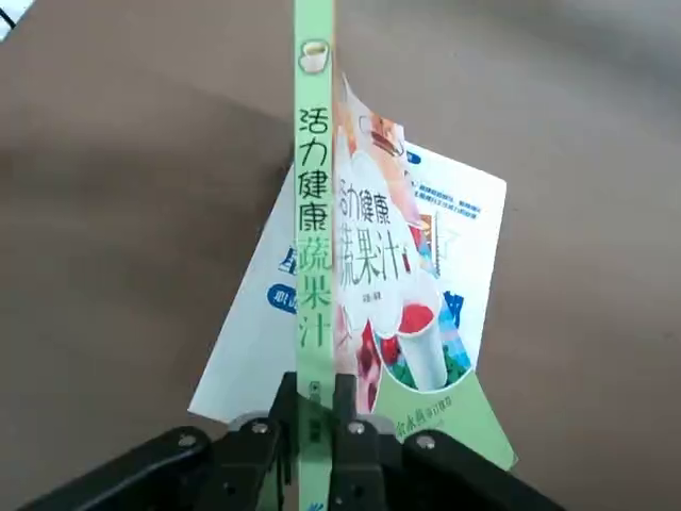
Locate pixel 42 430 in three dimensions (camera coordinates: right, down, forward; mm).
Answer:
(-179, 101, 244)

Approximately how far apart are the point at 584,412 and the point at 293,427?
315 mm

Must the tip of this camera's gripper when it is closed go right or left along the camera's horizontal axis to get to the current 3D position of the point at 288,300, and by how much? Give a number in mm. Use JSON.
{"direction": "left", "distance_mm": 27}

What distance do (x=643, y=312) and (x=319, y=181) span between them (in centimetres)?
40.5

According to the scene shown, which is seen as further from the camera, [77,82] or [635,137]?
[635,137]

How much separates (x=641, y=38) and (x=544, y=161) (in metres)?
0.321

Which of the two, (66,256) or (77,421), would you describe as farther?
(66,256)

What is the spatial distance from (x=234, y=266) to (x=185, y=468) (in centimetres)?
22.0

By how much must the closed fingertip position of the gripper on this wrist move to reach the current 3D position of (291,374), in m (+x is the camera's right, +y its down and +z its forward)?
(-0.010, -0.011, -0.011)

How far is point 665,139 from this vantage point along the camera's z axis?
0.504 m

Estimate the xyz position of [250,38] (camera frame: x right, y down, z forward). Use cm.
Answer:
(-8.8, -21.4, 39.4)

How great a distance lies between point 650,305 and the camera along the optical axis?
402 millimetres

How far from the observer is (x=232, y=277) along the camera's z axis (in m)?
0.306

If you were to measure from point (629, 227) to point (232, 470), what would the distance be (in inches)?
19.06

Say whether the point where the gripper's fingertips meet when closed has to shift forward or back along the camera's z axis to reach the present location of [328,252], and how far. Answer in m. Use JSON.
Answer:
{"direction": "back", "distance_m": 0.021}

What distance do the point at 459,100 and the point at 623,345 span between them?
288mm

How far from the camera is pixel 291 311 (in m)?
0.274

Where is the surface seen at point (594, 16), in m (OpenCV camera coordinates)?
(0.347, -0.338, 0.564)

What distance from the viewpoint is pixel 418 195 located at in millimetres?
334

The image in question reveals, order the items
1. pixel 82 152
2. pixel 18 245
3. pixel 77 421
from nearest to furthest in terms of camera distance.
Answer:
pixel 77 421 → pixel 18 245 → pixel 82 152

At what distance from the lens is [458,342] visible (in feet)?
0.897

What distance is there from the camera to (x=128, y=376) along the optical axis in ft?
0.872

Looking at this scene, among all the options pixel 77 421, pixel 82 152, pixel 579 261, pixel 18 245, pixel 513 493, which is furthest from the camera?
pixel 579 261

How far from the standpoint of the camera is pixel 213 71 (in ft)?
1.209

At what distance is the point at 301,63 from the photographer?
129 millimetres

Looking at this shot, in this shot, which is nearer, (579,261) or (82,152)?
(82,152)

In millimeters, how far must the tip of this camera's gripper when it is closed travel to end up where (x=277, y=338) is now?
114
